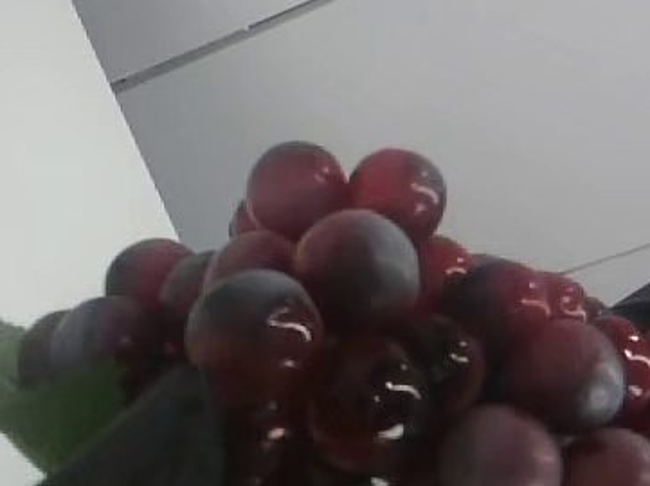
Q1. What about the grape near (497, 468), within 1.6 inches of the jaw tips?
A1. yep

